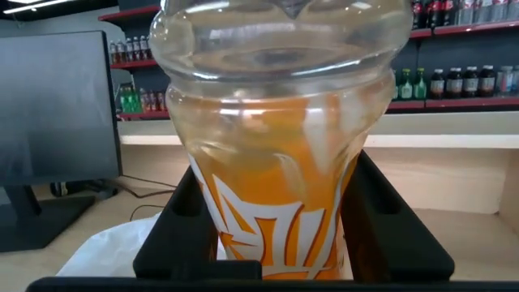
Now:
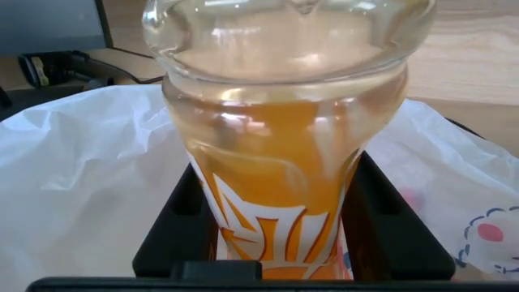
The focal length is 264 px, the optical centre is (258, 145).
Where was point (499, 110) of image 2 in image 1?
hidden
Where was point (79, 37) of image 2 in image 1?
[102, 171]
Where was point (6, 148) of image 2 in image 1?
[88, 248]
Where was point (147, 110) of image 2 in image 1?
[142, 229]
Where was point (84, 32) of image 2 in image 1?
[106, 168]
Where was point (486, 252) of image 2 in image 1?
out of view
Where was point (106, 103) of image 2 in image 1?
[125, 227]
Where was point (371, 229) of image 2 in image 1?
on the gripper
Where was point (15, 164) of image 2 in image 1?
[90, 254]
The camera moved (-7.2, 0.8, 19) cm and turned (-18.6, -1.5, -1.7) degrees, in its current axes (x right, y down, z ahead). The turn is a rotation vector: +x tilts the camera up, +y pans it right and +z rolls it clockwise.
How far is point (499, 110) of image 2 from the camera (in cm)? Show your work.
Same point in image 1: hidden, so can't triangulate
Estimated depth ≈ 33.6 cm
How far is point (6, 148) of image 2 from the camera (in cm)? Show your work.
Same point in image 1: (88, 248)
Lens distortion: small
With the camera's turn undone = (88, 248) rotated by (18.6, 1.5, 1.7) degrees = (107, 152)
Disparity in x = 107 − 6 = 101 px
Pixels from centre = 107 − 258 = -151 px
Depth = (focal length × move right − pixels from centre × move ahead) ÷ disparity = (264 × (-7.2) − (-151) × 19) ÷ 101 = (-1900.8 − (-2869)) ÷ 101 = 968.2 ÷ 101 = 9.6 cm
